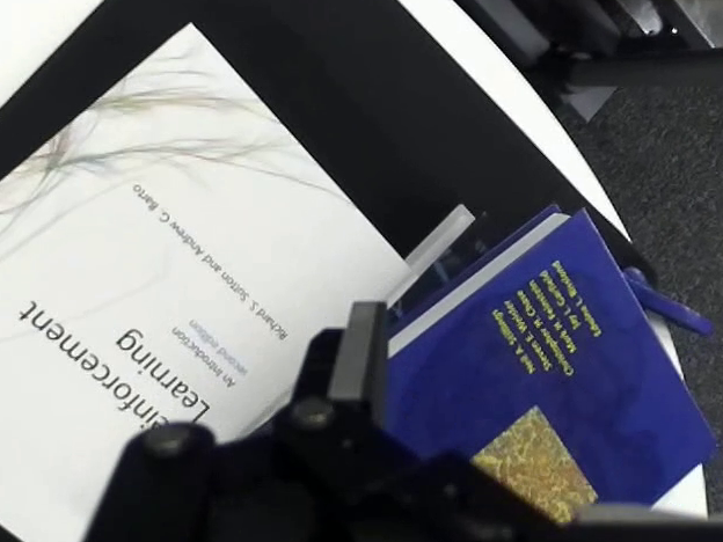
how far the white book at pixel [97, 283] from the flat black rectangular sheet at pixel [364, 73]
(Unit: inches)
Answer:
7.2 inches
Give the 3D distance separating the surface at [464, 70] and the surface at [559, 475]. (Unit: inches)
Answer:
9.5 inches
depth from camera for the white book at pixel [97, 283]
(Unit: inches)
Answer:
16.0 inches
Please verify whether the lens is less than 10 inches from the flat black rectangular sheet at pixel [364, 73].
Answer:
No
